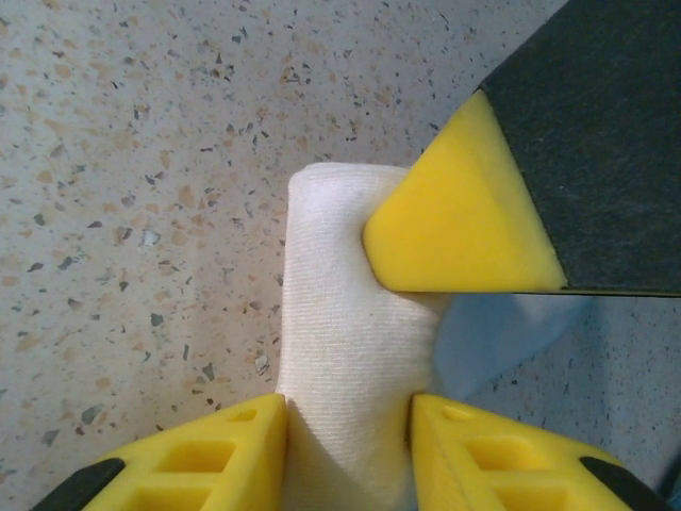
the spot at pixel (x=359, y=294) range from camera ... 0.09 meters
the spot at pixel (x=538, y=203) range from camera ... 0.06 meters
farther of the spot at pixel (x=453, y=310) and the spot at pixel (x=503, y=235) ... the spot at pixel (x=453, y=310)
